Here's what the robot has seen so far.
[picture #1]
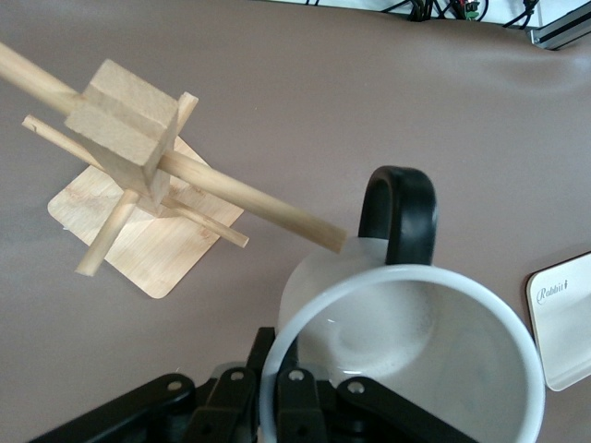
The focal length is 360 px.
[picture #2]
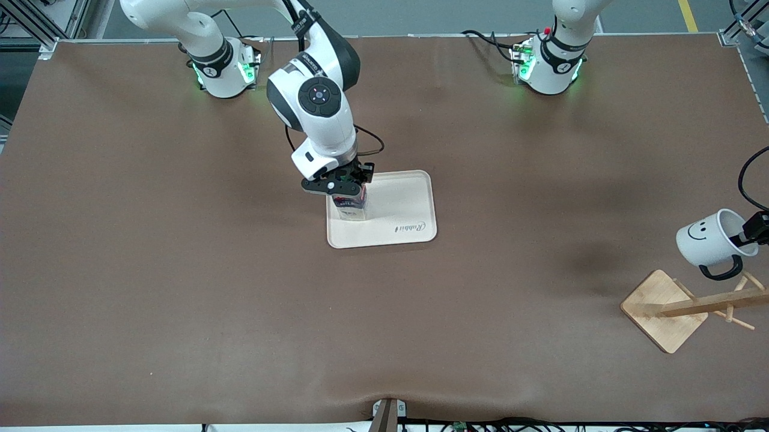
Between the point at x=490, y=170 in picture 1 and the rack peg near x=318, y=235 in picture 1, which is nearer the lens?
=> The rack peg near x=318, y=235 in picture 1 is closer.
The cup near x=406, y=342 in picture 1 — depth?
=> Roughly 0.175 m from the viewpoint.
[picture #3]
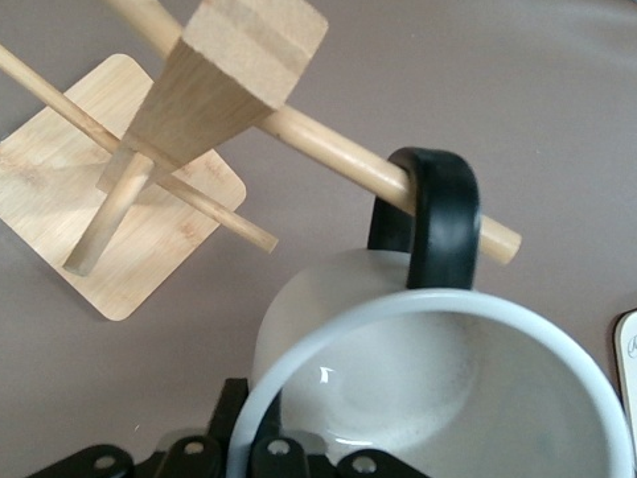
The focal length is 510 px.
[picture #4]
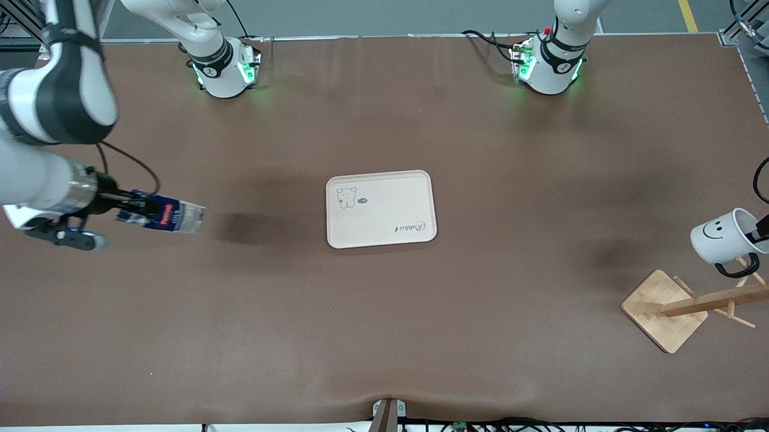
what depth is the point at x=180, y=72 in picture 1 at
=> 0.444 m or so.
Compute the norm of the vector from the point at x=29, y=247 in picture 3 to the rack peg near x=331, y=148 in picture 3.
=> Roughly 0.328 m.
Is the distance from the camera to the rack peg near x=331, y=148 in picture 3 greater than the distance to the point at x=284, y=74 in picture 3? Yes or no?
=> yes
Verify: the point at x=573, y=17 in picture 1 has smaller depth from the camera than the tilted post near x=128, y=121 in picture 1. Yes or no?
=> no
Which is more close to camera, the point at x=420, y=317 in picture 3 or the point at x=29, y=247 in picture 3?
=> Looks like the point at x=420, y=317 in picture 3.
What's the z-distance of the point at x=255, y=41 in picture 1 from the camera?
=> Maybe 0.479 m.
